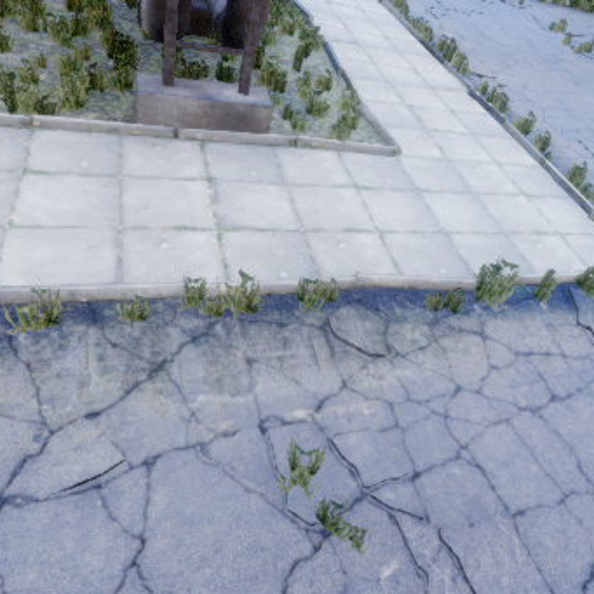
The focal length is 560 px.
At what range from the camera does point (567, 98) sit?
12.8m

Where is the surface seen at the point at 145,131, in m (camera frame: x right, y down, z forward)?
(-1.96, -2.24, 7.60)

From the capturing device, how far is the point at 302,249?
6.49 metres

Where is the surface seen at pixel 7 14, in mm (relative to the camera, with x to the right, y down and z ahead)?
(-4638, -4666, 9471)

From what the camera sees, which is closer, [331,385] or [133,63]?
[331,385]

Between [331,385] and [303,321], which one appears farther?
[303,321]

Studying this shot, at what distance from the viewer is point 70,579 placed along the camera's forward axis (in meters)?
3.83

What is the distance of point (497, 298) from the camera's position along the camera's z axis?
644 centimetres

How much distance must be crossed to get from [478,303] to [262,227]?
2.69m

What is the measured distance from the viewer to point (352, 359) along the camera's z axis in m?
5.42

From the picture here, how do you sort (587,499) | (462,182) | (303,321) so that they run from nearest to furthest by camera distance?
1. (587,499)
2. (303,321)
3. (462,182)

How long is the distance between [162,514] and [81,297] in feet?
7.07

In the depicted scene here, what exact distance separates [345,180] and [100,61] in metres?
4.45

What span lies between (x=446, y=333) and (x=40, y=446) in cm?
376

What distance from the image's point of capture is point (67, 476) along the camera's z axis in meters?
4.23

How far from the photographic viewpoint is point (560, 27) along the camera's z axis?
1813 cm

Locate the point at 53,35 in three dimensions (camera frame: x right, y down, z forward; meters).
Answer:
(-3.79, -4.19, 9.11)

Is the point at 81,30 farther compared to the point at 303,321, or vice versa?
the point at 81,30

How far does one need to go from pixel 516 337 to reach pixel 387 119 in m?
5.19

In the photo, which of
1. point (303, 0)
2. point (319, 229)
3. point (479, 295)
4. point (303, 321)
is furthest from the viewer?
point (303, 0)

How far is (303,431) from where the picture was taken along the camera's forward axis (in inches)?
187

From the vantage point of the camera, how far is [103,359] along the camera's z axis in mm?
4995

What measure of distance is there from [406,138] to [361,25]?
6.05m
